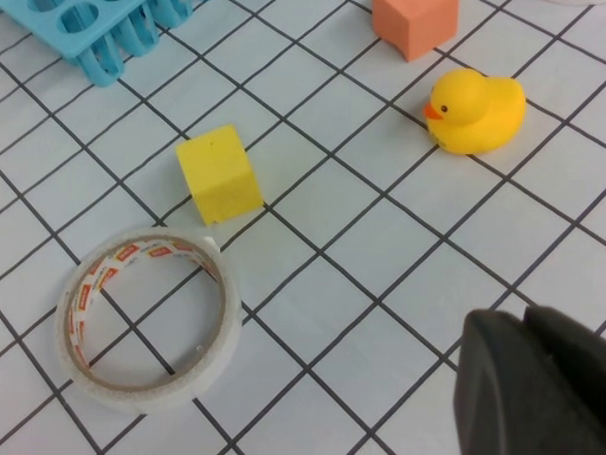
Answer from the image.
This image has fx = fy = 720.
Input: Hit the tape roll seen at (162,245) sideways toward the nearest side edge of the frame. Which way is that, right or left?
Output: left
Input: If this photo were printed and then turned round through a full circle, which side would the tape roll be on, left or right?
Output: left
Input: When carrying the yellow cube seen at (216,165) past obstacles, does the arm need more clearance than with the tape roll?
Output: no
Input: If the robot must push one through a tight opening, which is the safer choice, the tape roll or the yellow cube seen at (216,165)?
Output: the yellow cube
